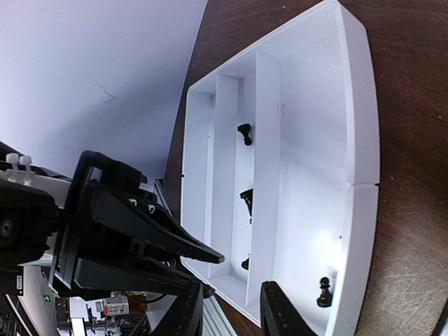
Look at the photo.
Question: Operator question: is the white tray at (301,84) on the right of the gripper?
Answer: Yes.

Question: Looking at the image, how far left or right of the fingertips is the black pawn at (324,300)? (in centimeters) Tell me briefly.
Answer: Approximately 7.5 cm to the right.

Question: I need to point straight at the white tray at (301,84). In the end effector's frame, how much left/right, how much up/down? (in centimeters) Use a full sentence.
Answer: It's 6.8 cm to the right and 7.4 cm up in the gripper's frame.

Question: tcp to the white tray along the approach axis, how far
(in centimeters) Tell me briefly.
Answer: About 16.0 cm.

